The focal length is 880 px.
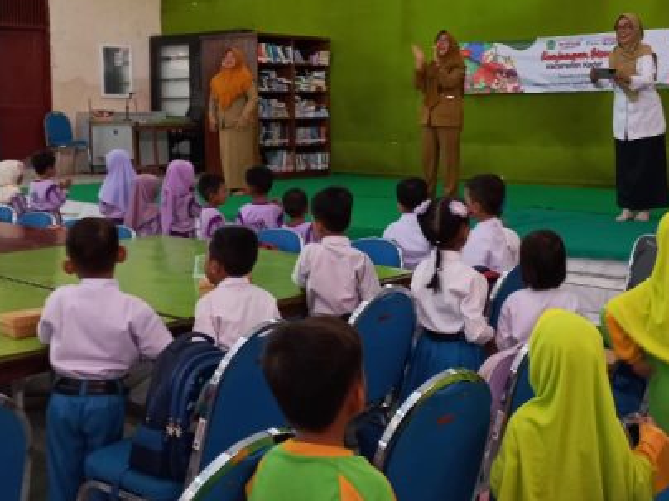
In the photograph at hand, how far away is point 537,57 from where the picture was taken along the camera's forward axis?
850 cm

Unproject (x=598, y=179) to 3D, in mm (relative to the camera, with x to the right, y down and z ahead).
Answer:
(2568, -687, 8323)

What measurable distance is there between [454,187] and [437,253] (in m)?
4.33

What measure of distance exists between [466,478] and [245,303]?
935 millimetres

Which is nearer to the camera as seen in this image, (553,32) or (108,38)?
(553,32)

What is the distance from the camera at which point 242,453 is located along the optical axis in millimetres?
1435

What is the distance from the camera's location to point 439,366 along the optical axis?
9.26ft

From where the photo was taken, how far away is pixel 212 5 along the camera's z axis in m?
11.6

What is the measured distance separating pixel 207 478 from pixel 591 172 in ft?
24.7

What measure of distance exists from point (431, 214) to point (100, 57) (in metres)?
10.3

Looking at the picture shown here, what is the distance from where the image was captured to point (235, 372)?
2.12m

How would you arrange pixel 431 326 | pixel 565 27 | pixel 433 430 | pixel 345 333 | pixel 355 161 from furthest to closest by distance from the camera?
pixel 355 161, pixel 565 27, pixel 431 326, pixel 433 430, pixel 345 333

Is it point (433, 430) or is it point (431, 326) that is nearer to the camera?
point (433, 430)

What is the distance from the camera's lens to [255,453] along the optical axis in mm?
1451

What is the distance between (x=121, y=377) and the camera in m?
2.50

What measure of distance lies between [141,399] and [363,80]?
673cm

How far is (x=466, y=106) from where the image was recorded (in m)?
9.26

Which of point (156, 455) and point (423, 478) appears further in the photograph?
point (156, 455)

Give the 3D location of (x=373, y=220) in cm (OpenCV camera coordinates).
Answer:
(30, -23, 661)

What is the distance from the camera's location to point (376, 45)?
9.90 meters

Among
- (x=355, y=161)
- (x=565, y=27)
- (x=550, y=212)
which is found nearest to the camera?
(x=550, y=212)

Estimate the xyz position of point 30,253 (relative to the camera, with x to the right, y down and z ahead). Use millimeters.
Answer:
(-1369, 3, 4144)

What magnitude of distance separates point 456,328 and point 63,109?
10.4 meters
